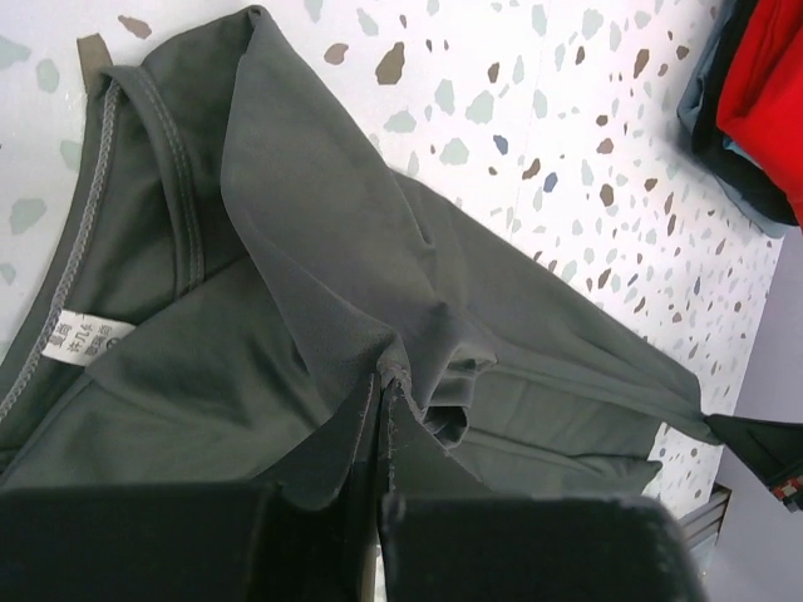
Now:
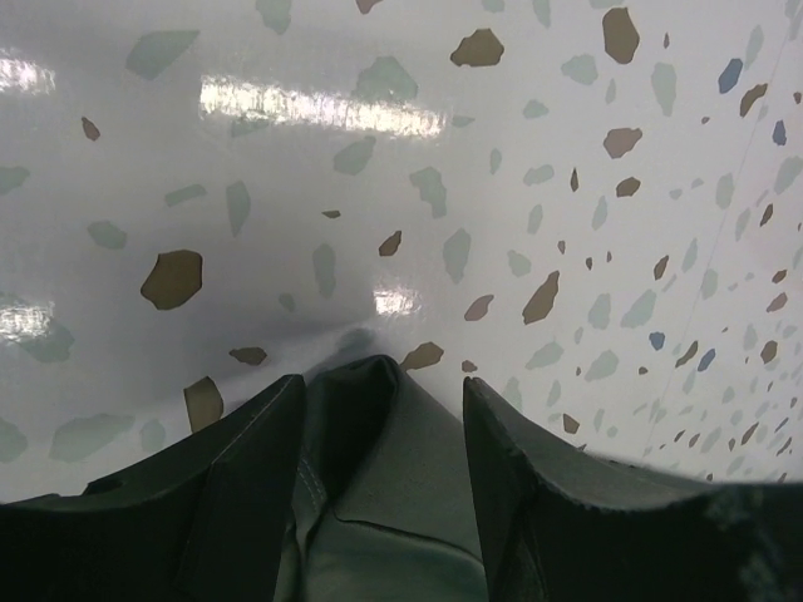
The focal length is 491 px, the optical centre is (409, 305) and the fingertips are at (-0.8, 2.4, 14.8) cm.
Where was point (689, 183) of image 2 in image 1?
[507, 1]
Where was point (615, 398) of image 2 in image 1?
[471, 190]
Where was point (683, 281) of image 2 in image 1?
[515, 93]
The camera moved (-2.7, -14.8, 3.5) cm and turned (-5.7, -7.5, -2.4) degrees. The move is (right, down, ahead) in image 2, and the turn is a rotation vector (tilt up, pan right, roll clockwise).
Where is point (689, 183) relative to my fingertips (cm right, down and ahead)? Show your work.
In image 1: (507, 1)
Lens distortion: small
Without the rotation = (507, 1) rotated by (5.7, 7.5, 2.4) degrees = (601, -79)
Disparity in y = -79 - 183 = -262 px
Pixels from centre = -79 - 305 = -384 px
Depth = (focal length × move down - pixels from centre × move ahead) / disparity = (491 × (-14.8) - (-384) × 3.5) / (-262) = (-7266.8 - (-1344)) / (-262) = -5922.8 / (-262) = 22.6 cm
Right of the camera = (x - centre x) × depth / focal length = (689 - 409) × 22.6 / 491 = 12.9 cm
Down from the camera = (y - centre y) × depth / focal length = (183 - 305) × 22.6 / 491 = -5.6 cm
Offset = (right, down, depth) - fingertips = (12.9, -5.6, 22.6) - (-0.8, 2.4, 14.8) = (13.7, -8.0, 7.8) cm
Would closing now pinch that exact spot? no
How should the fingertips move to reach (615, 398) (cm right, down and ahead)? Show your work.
In image 1: (471, 190)
Lens distortion: small
Without the rotation = (471, 190) rotated by (5.7, 7.5, 2.4) degrees = (547, 137)
Disparity in y = 137 - 398 = -261 px
Pixels from centre = 137 - 305 = -168 px
Depth = (focal length × move down - pixels from centre × move ahead) / disparity = (491 × (-14.8) - (-168) × 3.5) / (-261) = (-7266.8 - (-588)) / (-261) = -6678.8 / (-261) = 25.6 cm
Right of the camera = (x - centre x) × depth / focal length = (615 - 409) × 25.6 / 491 = 10.7 cm
Down from the camera = (y - centre y) × depth / focal length = (398 - 305) × 25.6 / 491 = 4.8 cm
Offset = (right, down, depth) - fingertips = (10.7, 4.8, 25.6) - (-0.8, 2.4, 14.8) = (11.5, 2.4, 10.8) cm
Would closing now pinch that exact spot? no
